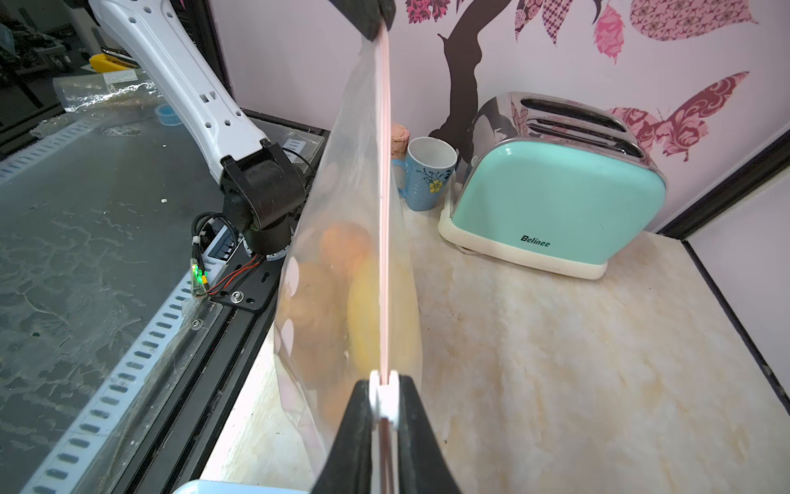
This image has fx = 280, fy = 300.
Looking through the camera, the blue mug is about 43.3 cm away.
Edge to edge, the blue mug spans 6.9 cm.
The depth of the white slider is 8.3 cm.
